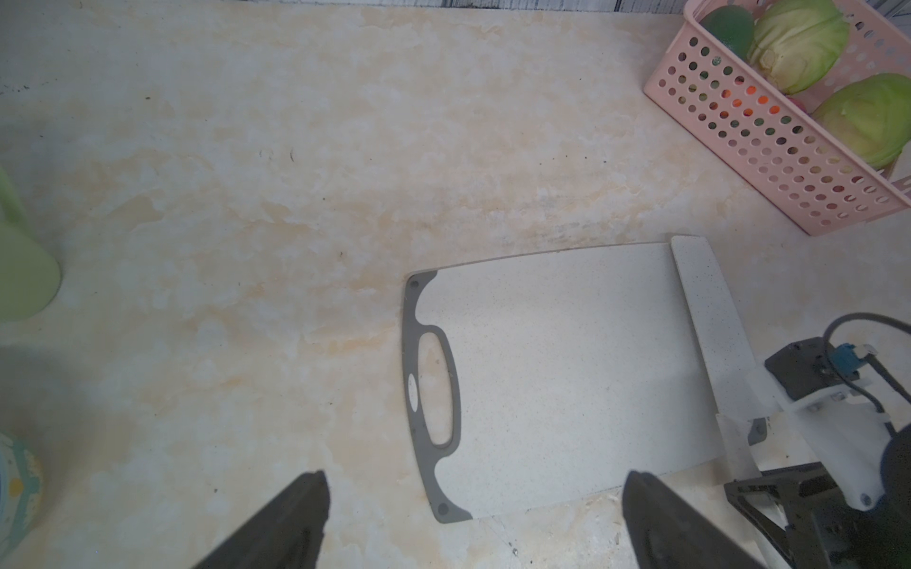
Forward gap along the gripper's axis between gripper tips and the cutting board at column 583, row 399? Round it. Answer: It's 15 cm.
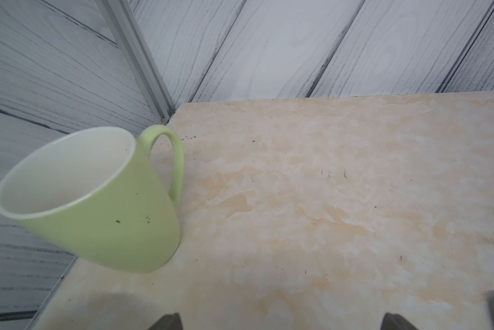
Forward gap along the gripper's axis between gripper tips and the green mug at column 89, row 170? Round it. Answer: It's 9 cm.
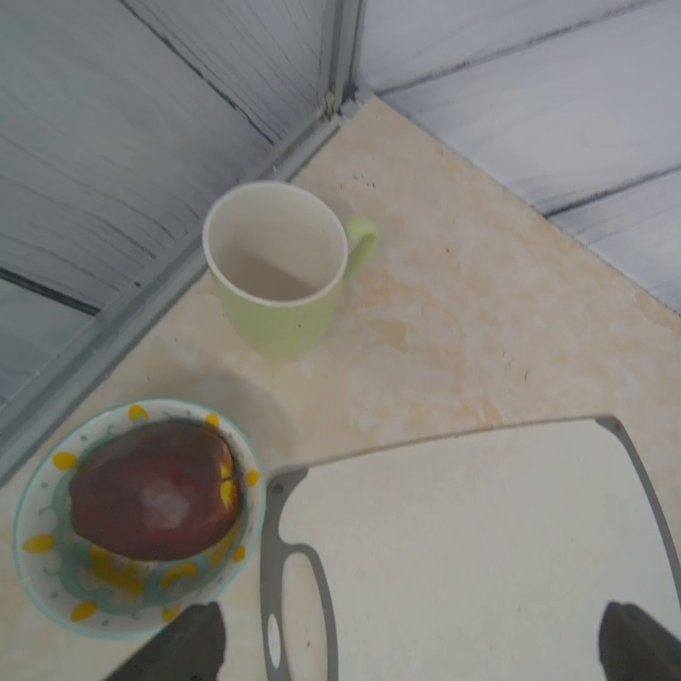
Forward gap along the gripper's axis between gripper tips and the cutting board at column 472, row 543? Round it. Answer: It's 16 cm.
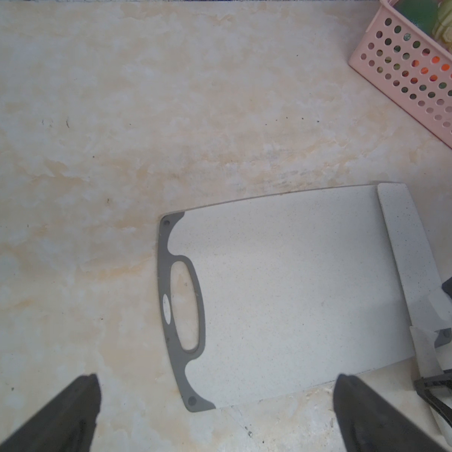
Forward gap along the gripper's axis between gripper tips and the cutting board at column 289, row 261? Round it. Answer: It's 19 cm.
